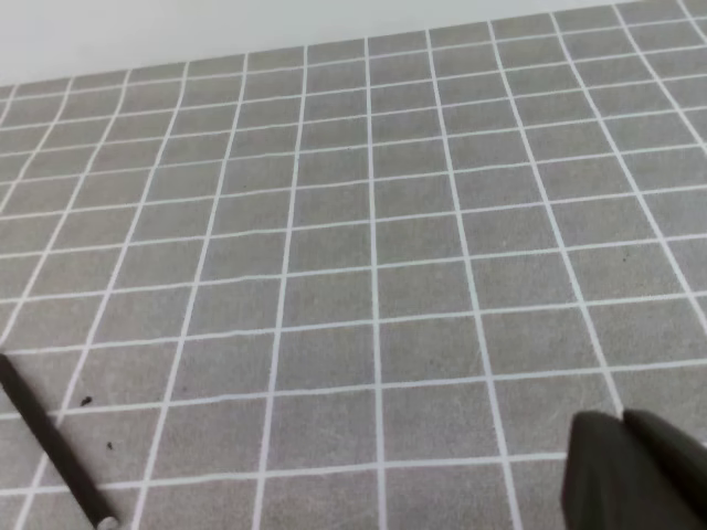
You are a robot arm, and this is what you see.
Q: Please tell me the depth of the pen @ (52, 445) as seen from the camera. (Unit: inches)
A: Roughly 15 inches.
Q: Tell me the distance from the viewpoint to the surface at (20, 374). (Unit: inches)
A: Roughly 17 inches.
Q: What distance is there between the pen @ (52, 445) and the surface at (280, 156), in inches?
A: Roughly 11 inches.
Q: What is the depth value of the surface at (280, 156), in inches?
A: Roughly 22 inches.
